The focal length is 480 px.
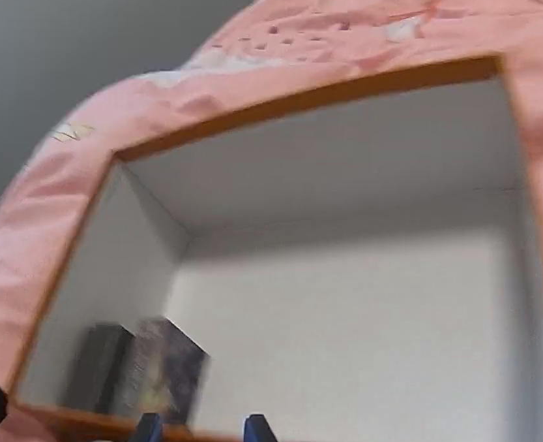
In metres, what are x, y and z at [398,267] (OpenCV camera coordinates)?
(0.090, 0.030, 0.338)

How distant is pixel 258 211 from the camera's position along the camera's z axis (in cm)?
41.7

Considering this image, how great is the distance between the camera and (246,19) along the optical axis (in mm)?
761

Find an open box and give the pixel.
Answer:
[538,288]

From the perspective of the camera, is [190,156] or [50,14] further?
[50,14]

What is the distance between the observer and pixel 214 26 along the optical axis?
68.84 inches

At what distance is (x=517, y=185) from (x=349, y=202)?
0.133 meters

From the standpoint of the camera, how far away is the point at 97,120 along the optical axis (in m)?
0.504

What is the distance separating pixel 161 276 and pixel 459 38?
1.337 ft

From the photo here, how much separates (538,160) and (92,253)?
35.7cm

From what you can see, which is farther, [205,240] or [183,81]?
[183,81]

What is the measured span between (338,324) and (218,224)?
16.0 cm

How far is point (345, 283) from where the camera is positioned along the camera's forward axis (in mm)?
349

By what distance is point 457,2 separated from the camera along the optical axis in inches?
22.27

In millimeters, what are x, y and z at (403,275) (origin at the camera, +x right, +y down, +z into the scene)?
(92, 35, 333)

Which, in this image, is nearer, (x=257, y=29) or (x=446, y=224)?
(x=446, y=224)

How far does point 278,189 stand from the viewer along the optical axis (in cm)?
38.8

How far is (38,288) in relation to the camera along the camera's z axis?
34.4 cm
